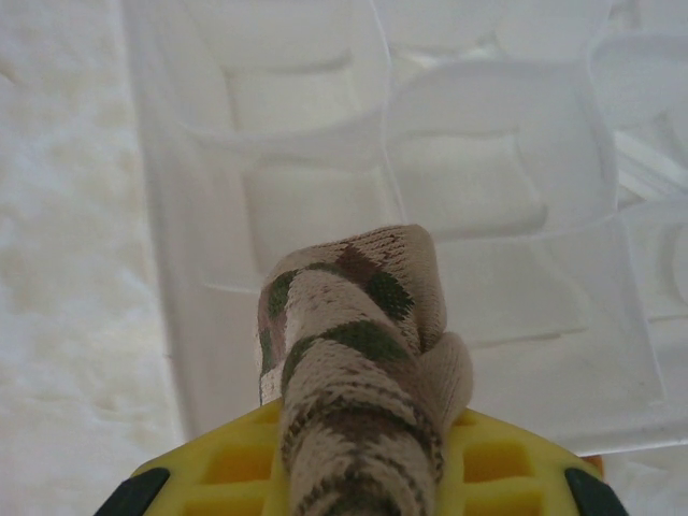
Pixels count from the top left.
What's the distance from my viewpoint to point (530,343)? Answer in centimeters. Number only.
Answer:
24.3
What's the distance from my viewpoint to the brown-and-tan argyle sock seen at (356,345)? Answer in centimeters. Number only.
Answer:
7.7
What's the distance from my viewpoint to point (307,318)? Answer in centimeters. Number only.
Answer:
8.7
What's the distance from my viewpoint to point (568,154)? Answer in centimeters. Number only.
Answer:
24.6
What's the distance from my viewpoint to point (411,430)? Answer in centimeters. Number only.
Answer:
6.7
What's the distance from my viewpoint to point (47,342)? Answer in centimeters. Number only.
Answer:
25.7
